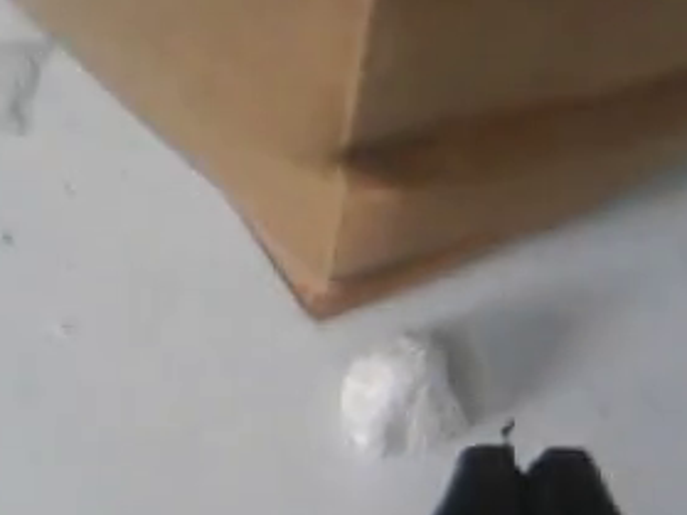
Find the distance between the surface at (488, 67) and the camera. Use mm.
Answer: 113
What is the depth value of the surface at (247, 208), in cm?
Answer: 18.5
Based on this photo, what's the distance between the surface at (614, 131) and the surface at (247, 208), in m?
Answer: 0.059
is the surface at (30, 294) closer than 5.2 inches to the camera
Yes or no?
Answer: No.
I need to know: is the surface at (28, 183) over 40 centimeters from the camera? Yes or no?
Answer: No.
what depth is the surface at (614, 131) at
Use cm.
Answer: 15.5
